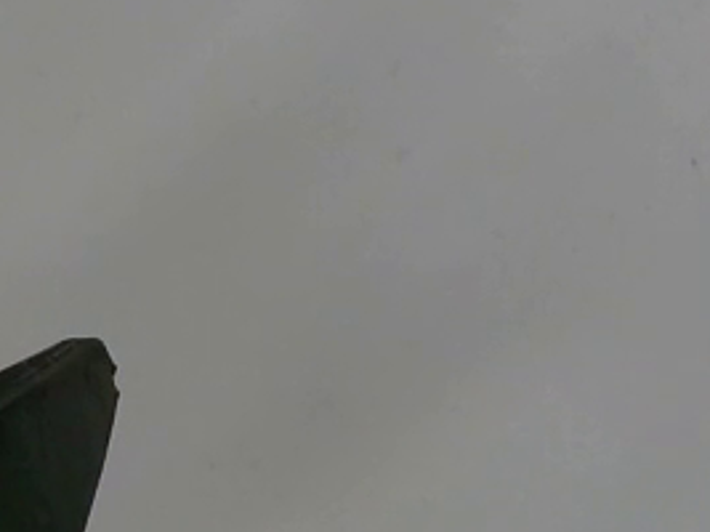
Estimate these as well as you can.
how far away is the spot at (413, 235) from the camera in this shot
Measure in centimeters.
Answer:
about 41.3 centimeters
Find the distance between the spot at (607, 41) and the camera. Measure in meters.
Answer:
about 0.379 meters
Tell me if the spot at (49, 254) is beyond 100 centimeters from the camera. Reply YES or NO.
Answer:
NO
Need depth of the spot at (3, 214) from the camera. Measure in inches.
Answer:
about 20.5 inches
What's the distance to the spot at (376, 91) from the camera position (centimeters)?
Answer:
about 42.5 centimeters
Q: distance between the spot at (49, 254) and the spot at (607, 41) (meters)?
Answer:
about 0.279 meters
